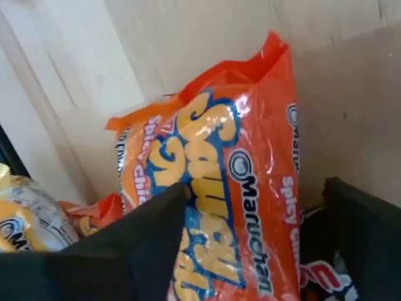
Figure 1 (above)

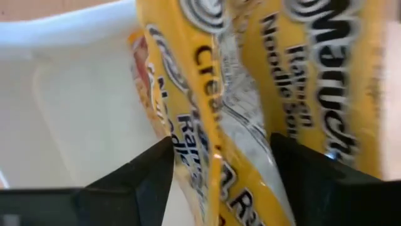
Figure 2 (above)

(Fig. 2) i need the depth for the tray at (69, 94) roughly 15 cm
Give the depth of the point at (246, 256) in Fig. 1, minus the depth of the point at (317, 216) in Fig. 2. 2 cm
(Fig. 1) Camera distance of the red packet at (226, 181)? roughly 9 cm
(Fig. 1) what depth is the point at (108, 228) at roughly 7 cm
